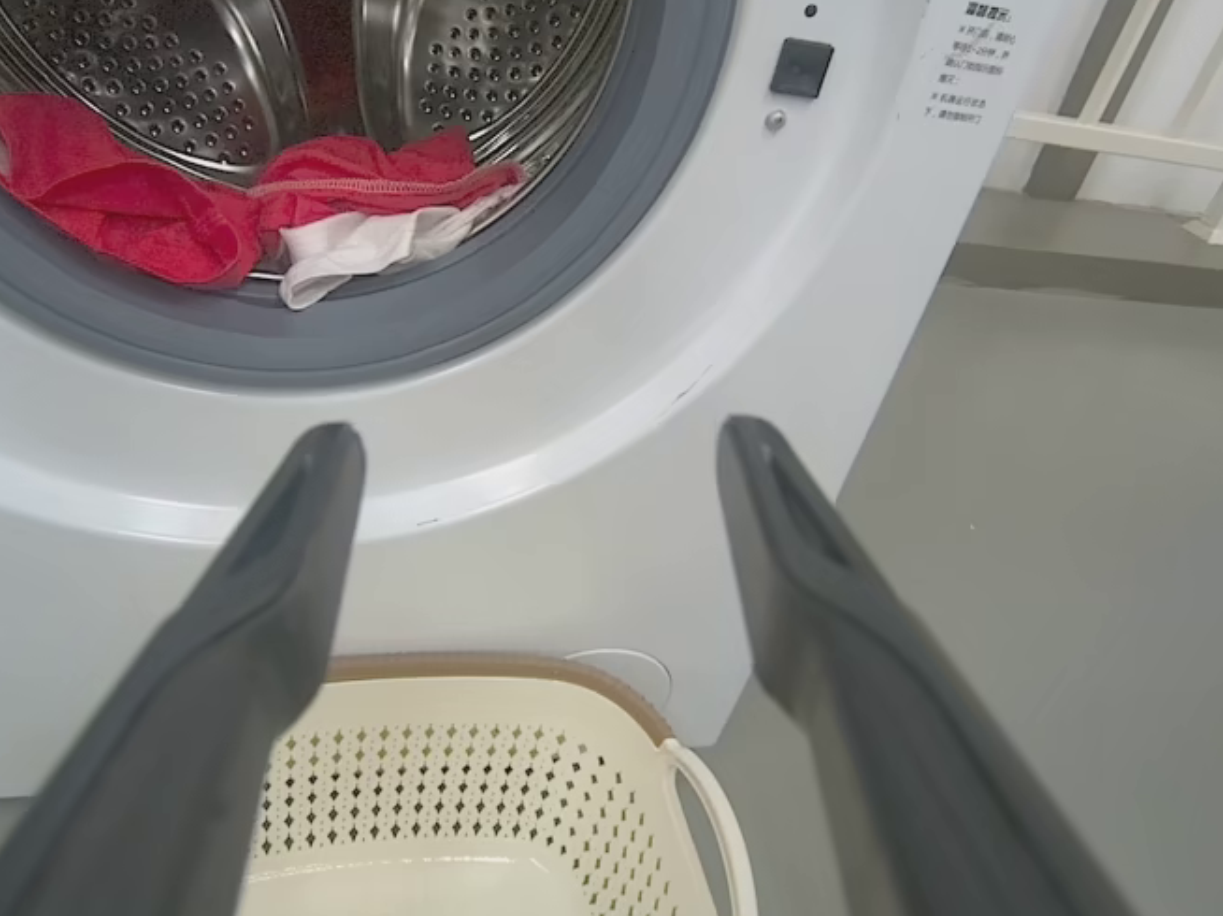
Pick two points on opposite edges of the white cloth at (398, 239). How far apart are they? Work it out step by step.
Real size ≈ 10.6 cm
Endpoints: (284, 271), (501, 212)
Size in the image = √((501 - 284)² + (271 - 212)²) = 225 px
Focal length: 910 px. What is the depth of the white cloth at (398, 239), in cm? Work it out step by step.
Depth = focal length · real size / size in the image = 910 · 10.6 / 225 = 42.9 cm
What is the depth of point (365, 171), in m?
0.454
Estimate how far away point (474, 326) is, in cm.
44.3
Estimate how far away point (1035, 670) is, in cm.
80.5
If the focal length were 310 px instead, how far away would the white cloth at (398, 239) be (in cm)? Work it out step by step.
Depth = focal length · real size / size in the image = 310 · 10.6 / 225 = 14.6 cm
